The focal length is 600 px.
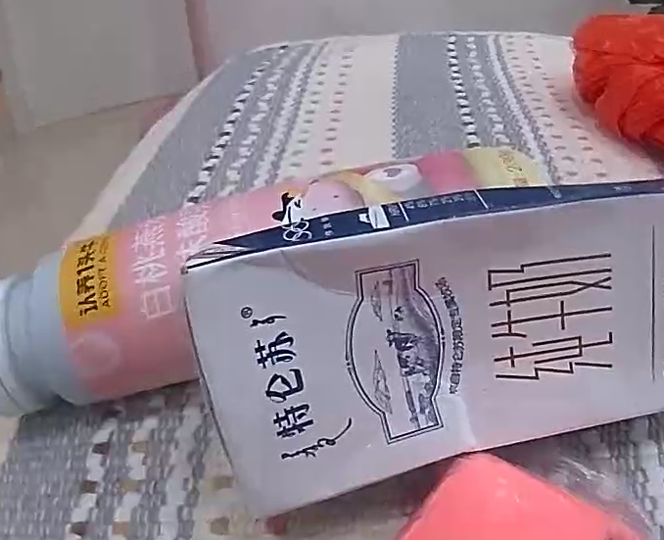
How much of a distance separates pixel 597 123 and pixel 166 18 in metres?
1.54

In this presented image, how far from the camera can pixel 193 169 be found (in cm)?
28.5

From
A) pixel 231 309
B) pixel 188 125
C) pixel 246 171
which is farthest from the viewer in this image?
pixel 188 125

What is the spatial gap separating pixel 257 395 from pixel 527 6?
1649mm

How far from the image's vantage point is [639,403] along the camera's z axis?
0.13 m

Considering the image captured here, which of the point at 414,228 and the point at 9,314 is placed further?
the point at 9,314

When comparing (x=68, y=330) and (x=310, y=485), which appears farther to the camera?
(x=68, y=330)

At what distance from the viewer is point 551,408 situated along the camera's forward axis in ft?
0.41

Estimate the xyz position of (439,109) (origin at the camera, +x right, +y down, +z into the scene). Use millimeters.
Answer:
(53, -88, 317)

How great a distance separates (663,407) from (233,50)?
1.67 meters

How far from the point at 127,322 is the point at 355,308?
6.5 centimetres

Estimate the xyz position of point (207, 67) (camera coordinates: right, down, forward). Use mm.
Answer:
(-329, -510, 1434)

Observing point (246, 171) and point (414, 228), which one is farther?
point (246, 171)

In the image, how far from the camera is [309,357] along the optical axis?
0.373 feet

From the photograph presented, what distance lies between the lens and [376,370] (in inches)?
4.59

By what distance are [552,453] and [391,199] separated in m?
0.08

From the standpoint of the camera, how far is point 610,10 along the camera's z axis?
1.45 m

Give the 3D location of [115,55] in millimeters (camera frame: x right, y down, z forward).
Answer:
(-657, -646, 1617)

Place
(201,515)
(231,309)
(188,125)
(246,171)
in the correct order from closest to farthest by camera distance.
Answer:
1. (231,309)
2. (201,515)
3. (246,171)
4. (188,125)

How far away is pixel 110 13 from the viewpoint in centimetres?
154.1

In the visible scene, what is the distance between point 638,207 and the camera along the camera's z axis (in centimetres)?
11.6

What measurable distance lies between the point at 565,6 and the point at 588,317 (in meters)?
1.64

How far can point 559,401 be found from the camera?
0.406 ft
